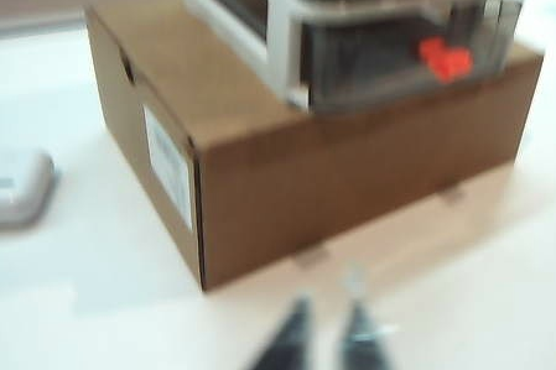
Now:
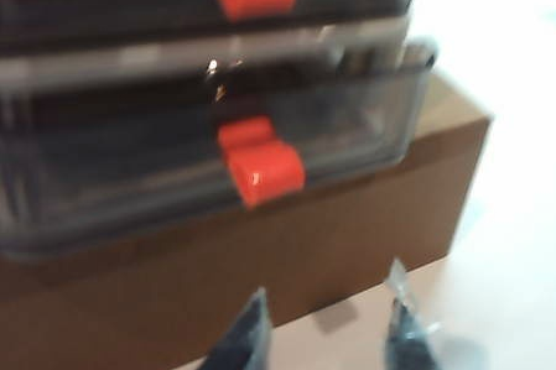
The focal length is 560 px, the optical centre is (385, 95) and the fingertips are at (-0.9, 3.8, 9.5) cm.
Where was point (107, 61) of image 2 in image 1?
[375, 3]
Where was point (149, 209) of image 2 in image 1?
[384, 91]
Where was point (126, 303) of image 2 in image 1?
[354, 165]
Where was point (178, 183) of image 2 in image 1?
[398, 76]
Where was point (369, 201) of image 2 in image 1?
[476, 109]
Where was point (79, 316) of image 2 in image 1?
[333, 169]
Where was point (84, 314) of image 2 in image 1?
[335, 169]
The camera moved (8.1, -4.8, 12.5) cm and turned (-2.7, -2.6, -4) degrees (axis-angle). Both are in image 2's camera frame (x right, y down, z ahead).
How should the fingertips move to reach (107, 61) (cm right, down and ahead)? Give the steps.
In image 1: (375, 3)
Lens distortion: small
Corrected for the turn = (375, 3) rotated by (2.7, 2.6, 4) degrees = (408, -24)
Shift in x = 408 − 107 = 301 px
Pixels from centre = 408 − 385 = 23 px
Depth = (focal length × move right − pixels from centre × move ahead) / shift = (560 × 8.1 − 23 × 12.5) / 301 = (4536 − 287.5) / 301 = 4248.5 / 301 = 14.1 cm
Right of the camera = (x − centre x) × depth / focal length = (107 − 385) × 14.1 / 560 = -7.0 cm
Down from the camera = (y − centre y) × depth / focal length = (61 − 95) × 14.1 / 560 = -0.9 cm
Offset = (right, down, depth) − fingertips = (-7.0, -0.9, 14.1) − (-0.9, 3.8, 9.5) = (-6.1, -4.7, 4.6) cm
Between the fingers? no
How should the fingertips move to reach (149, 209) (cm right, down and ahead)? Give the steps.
In image 1: (384, 91)
Lens distortion: small
Corrected for the turn = (384, 91) rotated by (2.7, 2.6, 4) degrees = (411, 65)
Shift in x = 411 − 149 = 262 px
Pixels from centre = 411 − 385 = 26 px
Depth = (focal length × move right − pixels from centre × move ahead) / shift = (560 × 8.1 − 26 × 12.5) / 262 = (4536 − 325) / 262 = 4211 / 262 = 16.1 cm
Right of the camera = (x − centre x) × depth / focal length = (149 − 385) × 16.1 / 560 = -6.8 cm
Down from the camera = (y − centre y) × depth / focal length = (209 − 95) × 16.1 / 560 = 3.3 cm
Offset = (right, down, depth) − fingertips = (-6.8, 3.3, 16.1) − (-0.9, 3.8, 9.5) = (-5.9, -0.5, 6.6) cm
Between the fingers? no
